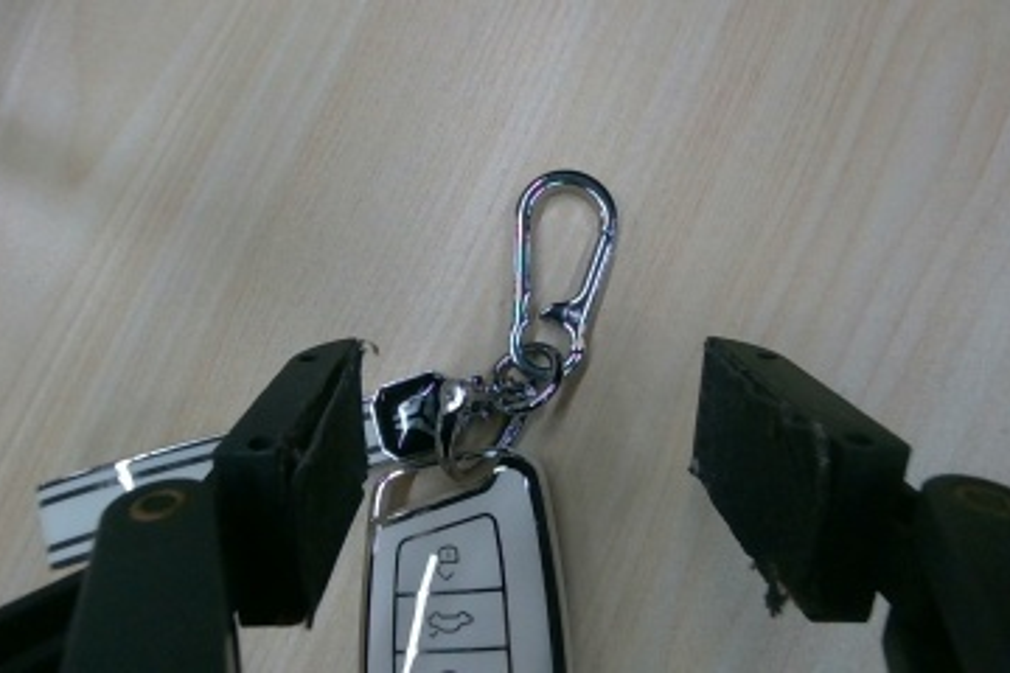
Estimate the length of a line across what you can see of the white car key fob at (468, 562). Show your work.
Physical size: about 3.6 cm
Edges: (368, 562), (556, 562)
Size in pixels = 556 - 368 = 188 px
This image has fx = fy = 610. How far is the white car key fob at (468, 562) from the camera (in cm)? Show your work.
Depth = focal length * physical size / size in pixels = 610 * 3.6 / 188 = 11.7 cm
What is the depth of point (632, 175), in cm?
13.3
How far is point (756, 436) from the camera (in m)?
0.08
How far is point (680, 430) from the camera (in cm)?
12.5
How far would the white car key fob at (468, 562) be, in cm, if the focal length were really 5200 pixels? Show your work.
Depth = focal length * physical size / size in pixels = 5200 * 3.6 / 188 = 99.6 cm
